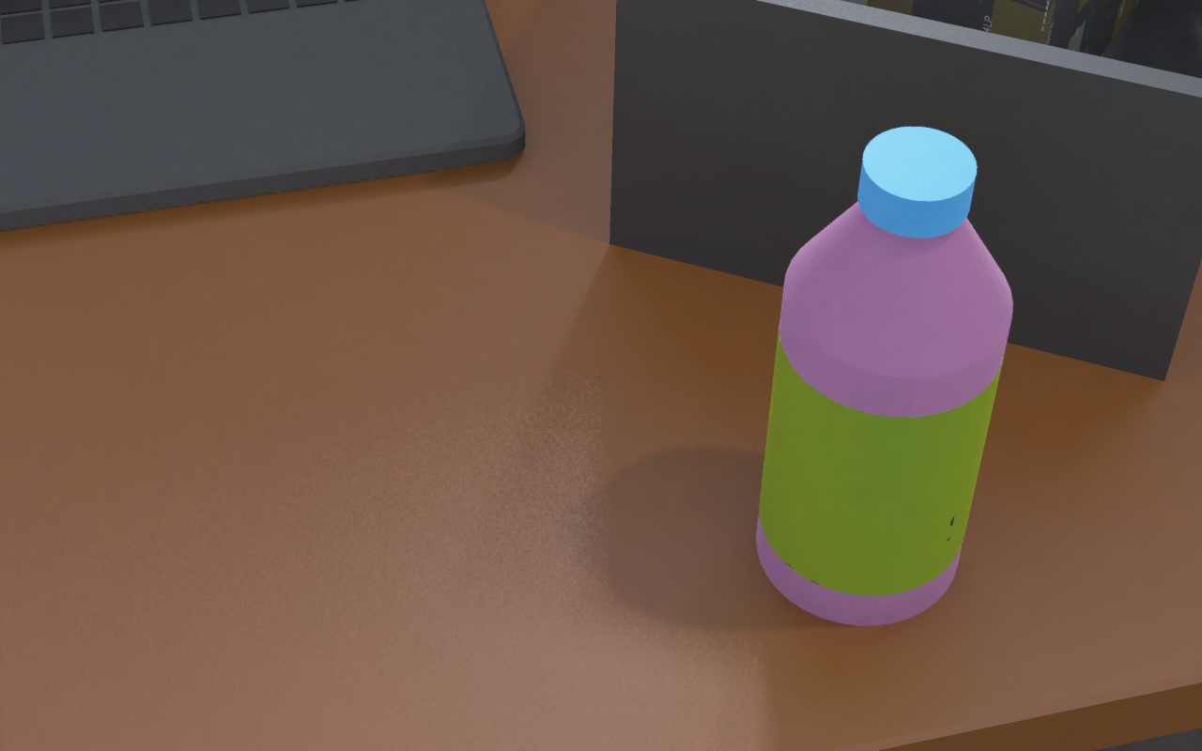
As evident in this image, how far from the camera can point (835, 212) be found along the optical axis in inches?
28.77

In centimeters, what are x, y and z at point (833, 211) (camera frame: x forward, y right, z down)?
(73.1, 7.9, -5.6)

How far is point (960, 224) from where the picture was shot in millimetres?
570

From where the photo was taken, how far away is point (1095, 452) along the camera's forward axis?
0.711m

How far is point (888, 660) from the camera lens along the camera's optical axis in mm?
652

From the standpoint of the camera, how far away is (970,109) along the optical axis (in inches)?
26.85

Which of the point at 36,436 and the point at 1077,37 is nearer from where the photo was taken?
the point at 36,436

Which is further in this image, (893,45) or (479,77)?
(479,77)

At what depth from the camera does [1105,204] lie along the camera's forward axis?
690 millimetres

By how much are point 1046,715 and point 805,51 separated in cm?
22.1

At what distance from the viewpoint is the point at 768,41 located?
690 mm

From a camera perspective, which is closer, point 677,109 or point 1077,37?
point 677,109

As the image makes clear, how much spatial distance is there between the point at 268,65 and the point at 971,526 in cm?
32.7

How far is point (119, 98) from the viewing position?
0.810 metres

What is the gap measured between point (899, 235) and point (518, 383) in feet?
0.647

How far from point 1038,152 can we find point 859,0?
20.9cm

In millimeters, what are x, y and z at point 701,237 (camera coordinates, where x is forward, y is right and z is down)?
(760, 35, -49)
